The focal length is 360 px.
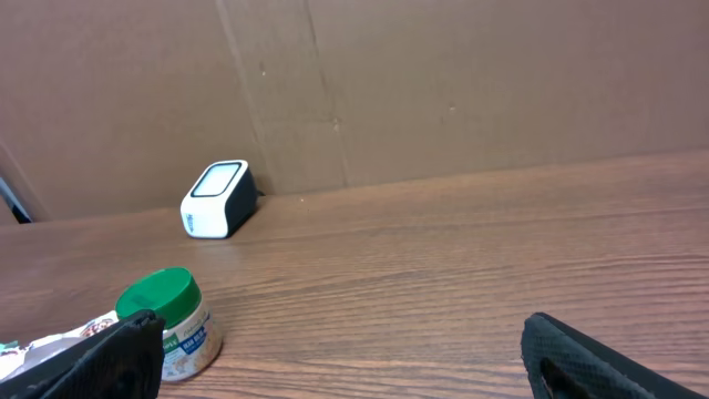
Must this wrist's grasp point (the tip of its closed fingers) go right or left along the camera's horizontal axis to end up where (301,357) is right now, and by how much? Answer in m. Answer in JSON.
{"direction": "left", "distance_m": 0.045}

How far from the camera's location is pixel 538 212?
0.459m

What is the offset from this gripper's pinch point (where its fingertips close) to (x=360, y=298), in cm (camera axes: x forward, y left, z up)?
(28.7, -1.0, -7.2)

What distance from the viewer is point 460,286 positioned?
369 mm

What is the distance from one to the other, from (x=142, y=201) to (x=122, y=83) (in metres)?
0.255

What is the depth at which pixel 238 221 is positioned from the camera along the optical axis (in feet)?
1.941

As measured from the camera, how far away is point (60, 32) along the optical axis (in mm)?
642

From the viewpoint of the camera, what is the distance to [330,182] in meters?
0.669

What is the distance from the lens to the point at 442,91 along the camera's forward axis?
0.560 metres

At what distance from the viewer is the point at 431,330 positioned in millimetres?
325

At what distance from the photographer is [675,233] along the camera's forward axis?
374mm

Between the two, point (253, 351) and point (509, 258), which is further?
point (509, 258)

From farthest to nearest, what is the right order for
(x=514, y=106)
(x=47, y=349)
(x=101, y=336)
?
1. (x=514, y=106)
2. (x=47, y=349)
3. (x=101, y=336)

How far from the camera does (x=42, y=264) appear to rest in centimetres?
62.3

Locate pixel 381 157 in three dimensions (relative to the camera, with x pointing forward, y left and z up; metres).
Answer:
(0.628, -0.053, 0.070)

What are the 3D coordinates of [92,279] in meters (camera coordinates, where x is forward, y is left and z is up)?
(0.537, 0.390, -0.123)

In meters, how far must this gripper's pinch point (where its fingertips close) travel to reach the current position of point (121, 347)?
0.053

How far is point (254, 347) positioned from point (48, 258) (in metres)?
0.541

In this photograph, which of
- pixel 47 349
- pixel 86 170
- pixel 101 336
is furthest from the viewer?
pixel 86 170

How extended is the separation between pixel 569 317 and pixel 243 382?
29.0 centimetres

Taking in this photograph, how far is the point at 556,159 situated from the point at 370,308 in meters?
0.411

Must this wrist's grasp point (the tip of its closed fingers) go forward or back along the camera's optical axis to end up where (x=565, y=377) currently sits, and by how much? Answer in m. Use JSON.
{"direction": "back", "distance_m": 0.018}

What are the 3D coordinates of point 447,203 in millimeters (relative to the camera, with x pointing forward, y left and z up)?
(529, -141, -8)

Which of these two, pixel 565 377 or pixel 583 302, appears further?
pixel 583 302

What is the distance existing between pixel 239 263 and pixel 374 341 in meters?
0.248

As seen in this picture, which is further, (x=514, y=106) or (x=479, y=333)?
(x=514, y=106)

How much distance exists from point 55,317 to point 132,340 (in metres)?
0.527
